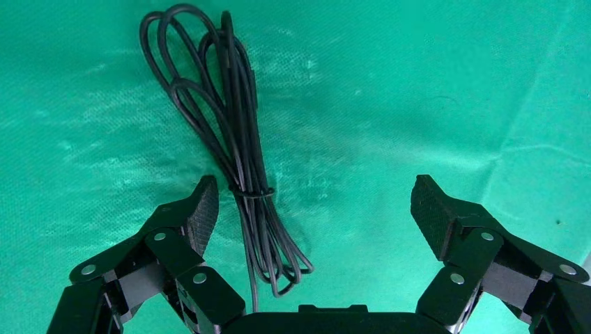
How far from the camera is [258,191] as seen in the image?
0.151 metres

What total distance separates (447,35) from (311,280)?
0.543ft

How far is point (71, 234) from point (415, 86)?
0.193 m

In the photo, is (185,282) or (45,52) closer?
(185,282)

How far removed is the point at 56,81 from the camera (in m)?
0.122

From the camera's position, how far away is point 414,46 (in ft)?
0.527

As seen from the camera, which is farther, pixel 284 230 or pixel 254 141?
pixel 284 230

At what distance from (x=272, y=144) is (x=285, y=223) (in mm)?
49

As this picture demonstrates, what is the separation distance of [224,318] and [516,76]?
214 mm

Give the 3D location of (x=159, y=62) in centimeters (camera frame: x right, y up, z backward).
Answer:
(-5.9, 4.7, -13.0)

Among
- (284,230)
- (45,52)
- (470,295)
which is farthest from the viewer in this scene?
(284,230)

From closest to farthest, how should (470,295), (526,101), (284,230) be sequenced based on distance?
(470,295) → (284,230) → (526,101)

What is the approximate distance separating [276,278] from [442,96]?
0.144 m

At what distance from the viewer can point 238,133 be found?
0.464ft

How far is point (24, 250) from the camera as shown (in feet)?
0.465

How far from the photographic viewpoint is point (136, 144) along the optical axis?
13.9 centimetres

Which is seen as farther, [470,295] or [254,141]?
[254,141]

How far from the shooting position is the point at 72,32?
11.8cm

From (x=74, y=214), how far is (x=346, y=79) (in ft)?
0.485

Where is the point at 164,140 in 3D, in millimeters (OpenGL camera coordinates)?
(-62, 14, -142)

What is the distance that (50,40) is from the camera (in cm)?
11.7

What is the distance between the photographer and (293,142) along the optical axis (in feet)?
0.526

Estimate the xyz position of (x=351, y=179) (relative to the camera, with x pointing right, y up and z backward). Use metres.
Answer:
(0.032, -0.006, -0.179)
